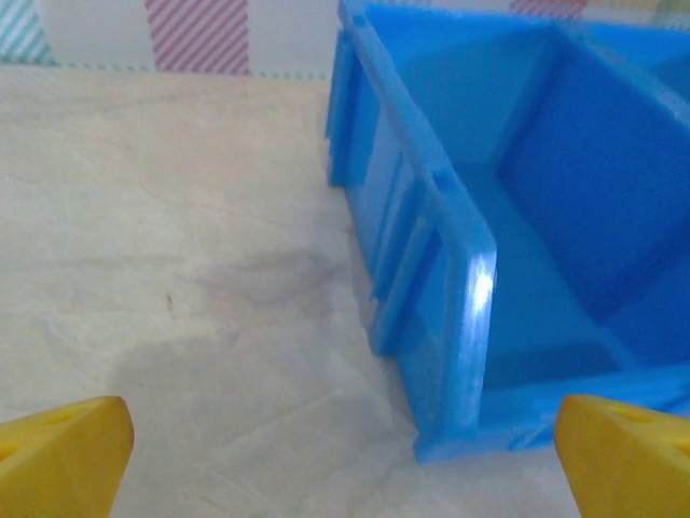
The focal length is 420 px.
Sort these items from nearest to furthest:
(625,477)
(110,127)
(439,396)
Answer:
(625,477)
(439,396)
(110,127)

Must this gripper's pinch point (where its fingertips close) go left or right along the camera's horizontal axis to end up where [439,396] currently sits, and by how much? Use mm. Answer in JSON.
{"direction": "right", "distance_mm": 34}

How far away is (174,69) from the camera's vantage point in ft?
1.295

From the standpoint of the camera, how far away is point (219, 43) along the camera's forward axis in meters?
0.385

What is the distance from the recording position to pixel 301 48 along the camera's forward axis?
1.322 ft

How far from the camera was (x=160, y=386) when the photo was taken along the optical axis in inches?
7.66

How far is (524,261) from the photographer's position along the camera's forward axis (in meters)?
0.280

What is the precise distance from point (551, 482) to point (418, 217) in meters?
0.140

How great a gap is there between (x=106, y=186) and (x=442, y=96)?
0.237 metres

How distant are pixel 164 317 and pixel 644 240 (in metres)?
0.253

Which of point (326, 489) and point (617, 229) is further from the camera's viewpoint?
point (617, 229)

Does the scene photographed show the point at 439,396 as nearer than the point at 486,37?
Yes

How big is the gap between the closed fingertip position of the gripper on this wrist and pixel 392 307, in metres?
0.097

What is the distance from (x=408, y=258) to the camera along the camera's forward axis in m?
0.161

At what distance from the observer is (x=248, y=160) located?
12.39 inches

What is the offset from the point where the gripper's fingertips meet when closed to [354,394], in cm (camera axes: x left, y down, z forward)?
(-0.7, 3.0, 11.3)

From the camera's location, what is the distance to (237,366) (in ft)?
0.679

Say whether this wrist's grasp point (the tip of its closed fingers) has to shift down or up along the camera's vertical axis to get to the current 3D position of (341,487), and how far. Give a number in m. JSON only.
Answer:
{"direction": "down", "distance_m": 0.060}

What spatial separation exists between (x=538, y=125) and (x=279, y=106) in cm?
21.0

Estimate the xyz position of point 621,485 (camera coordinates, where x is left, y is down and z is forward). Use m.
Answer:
(-0.049, 0.039, 0.073)

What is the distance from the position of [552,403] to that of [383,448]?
0.075m

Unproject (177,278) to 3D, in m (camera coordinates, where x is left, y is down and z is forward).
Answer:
(0.090, 0.010, 0.236)

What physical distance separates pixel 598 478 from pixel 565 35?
279 millimetres

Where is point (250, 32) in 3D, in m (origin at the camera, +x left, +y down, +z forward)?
(0.081, -0.208, 0.384)

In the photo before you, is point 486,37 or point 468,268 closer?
point 468,268

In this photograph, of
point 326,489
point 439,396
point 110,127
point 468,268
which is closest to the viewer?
point 468,268

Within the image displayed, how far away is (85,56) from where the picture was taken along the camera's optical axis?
0.375 meters
